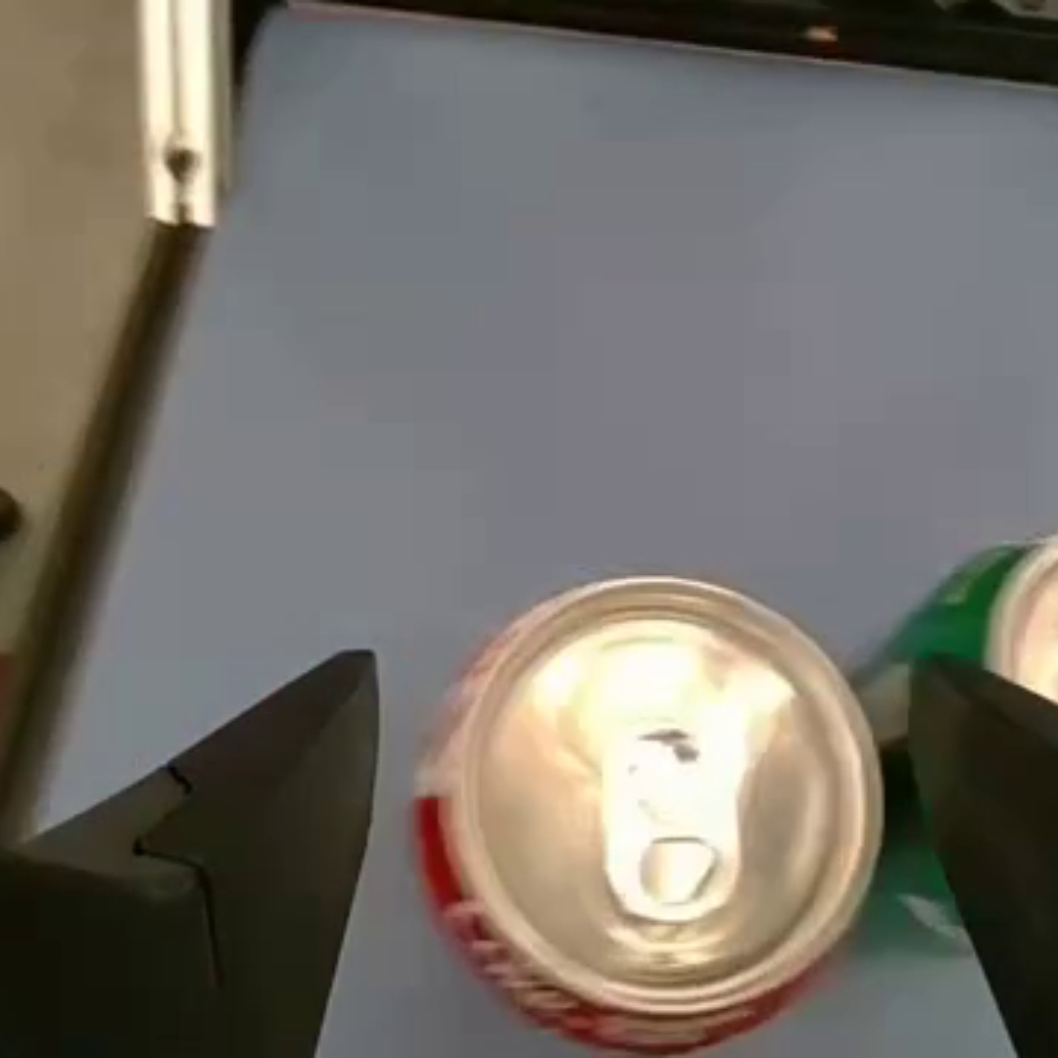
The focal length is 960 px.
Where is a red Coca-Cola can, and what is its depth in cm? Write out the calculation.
Location: (650, 783)
Endpoints: (448, 713), (853, 915)
Apparent span = √((853 − 448)² + (915 − 713)²) = 453 px
Real span ≈ 5.2 cm
Depth = focal length × real span / apparent span = 960 × 5.2 / 453 = 11.0 cm
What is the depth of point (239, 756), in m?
0.08
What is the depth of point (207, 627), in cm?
23.9
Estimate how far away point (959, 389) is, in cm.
29.3
